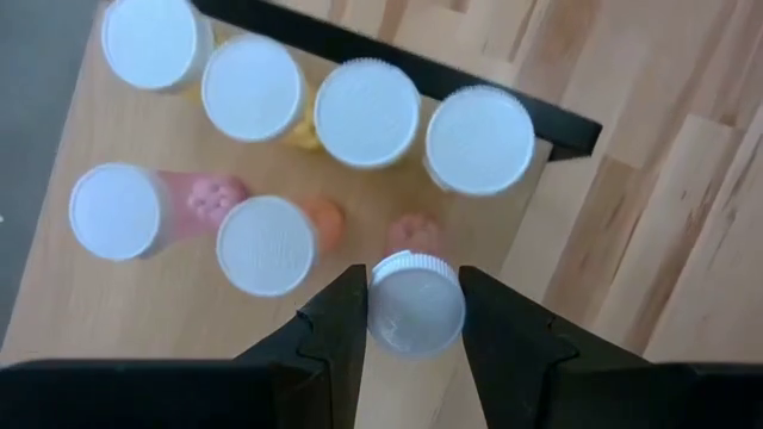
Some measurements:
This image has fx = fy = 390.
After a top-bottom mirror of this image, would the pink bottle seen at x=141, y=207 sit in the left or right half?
Left

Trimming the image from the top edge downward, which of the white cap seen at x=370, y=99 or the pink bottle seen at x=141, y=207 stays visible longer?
The pink bottle

